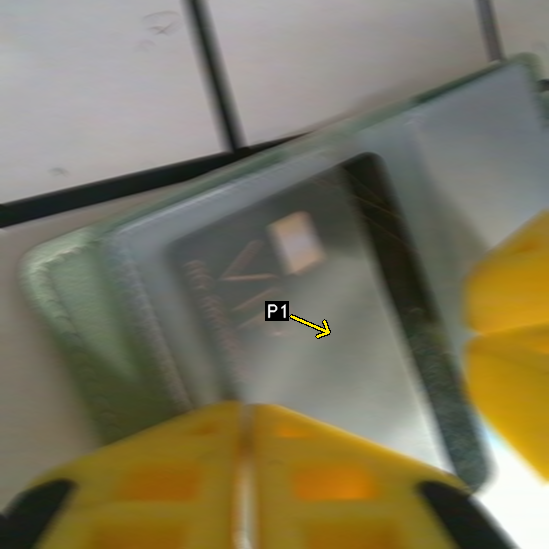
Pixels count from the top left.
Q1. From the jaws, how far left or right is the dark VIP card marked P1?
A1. right by 1.7 cm

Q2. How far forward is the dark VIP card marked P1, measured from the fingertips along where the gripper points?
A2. 1.6 cm

